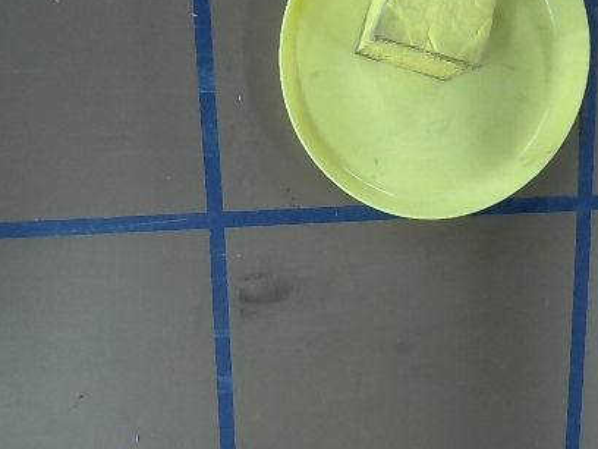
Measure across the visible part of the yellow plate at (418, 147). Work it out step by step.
Real size ≈ 18.2 cm
Opposite edges: (283, 88), (584, 88)
Size in the image = 584 − 283 = 301 px
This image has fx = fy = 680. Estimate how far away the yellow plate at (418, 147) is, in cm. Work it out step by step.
Distance from the camera = focal length × real size ÷ size in the image = 680 × 18.2 ÷ 301 = 41.1 cm
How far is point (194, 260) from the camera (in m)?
0.427
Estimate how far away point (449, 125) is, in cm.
41.9
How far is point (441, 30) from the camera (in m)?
0.352
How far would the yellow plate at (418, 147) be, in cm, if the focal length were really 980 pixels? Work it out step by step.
Distance from the camera = focal length × real size ÷ size in the image = 980 × 18.2 ÷ 301 = 59.3 cm
